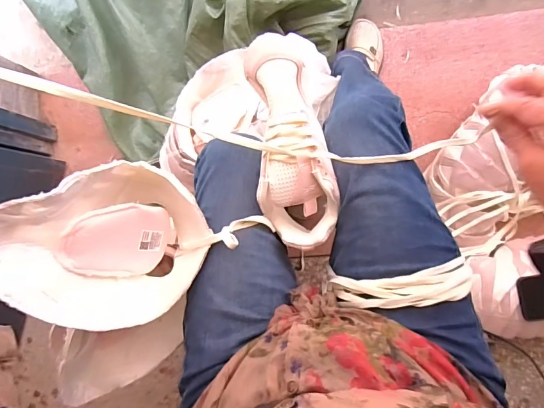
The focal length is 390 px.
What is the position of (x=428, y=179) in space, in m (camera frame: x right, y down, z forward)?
(0.317, -0.050, 0.770)

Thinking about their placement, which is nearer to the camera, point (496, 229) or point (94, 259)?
point (94, 259)

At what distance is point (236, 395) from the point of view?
34.8cm

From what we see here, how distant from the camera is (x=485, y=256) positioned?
72.2cm

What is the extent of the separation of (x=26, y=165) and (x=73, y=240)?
542 mm

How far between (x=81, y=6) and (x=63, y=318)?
28.72 inches

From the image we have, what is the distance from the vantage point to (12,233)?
0.35 m

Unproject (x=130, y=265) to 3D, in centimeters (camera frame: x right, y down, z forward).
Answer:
(-15.9, 7.0, 45.0)

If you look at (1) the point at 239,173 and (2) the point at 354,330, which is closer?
(2) the point at 354,330

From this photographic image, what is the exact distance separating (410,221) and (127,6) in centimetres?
76.7

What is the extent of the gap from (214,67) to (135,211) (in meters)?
0.35

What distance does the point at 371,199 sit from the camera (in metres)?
0.43

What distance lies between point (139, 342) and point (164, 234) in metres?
0.17

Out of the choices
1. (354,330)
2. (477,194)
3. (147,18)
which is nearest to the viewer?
(354,330)

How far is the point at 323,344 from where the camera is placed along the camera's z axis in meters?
0.34

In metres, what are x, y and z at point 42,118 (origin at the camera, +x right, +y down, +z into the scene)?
(-0.567, -0.212, 0.998)

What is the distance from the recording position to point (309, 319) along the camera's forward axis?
1.314 ft

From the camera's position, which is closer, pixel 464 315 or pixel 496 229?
pixel 464 315

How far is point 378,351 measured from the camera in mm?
335

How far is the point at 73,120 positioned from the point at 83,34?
8.30 inches

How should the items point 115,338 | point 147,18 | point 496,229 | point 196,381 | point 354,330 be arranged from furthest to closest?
point 147,18 > point 496,229 > point 115,338 > point 196,381 > point 354,330

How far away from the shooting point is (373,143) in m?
0.44

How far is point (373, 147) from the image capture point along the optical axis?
1.431 feet
